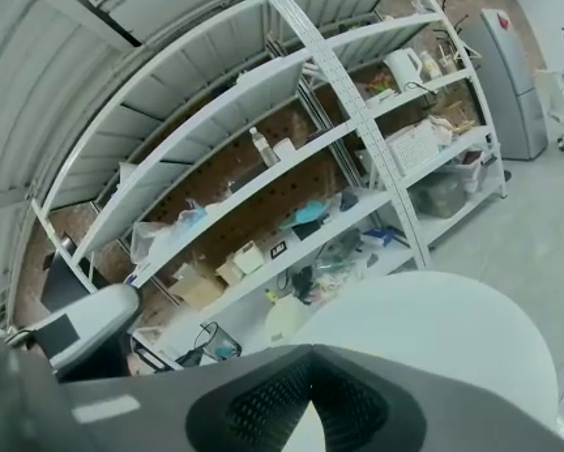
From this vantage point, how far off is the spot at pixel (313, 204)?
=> Roughly 113.9 centimetres from the viewpoint.
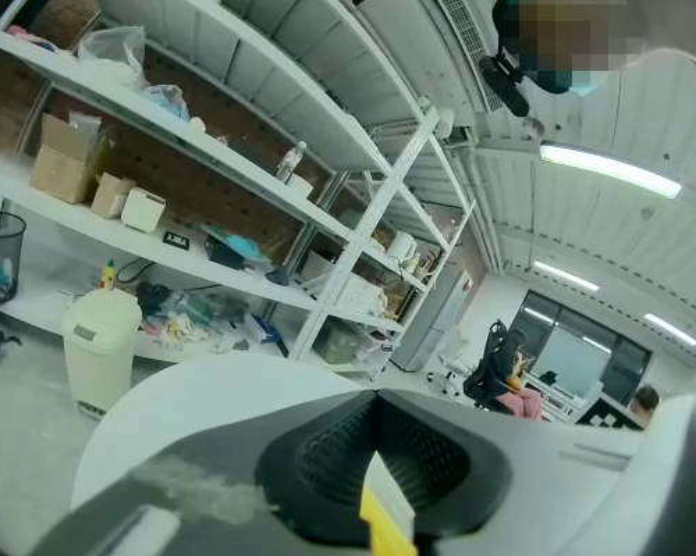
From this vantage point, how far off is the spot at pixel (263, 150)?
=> Roughly 118.6 centimetres from the viewpoint.
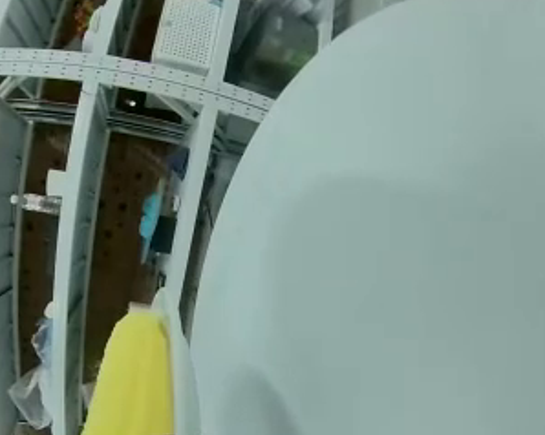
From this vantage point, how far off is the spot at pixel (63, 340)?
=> Roughly 72.2 centimetres from the viewpoint.
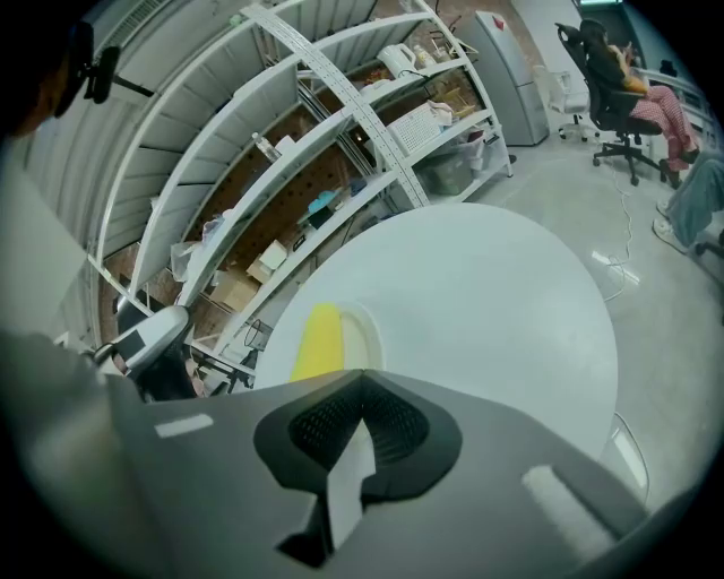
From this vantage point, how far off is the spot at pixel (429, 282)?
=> Roughly 18.6 centimetres from the viewpoint.
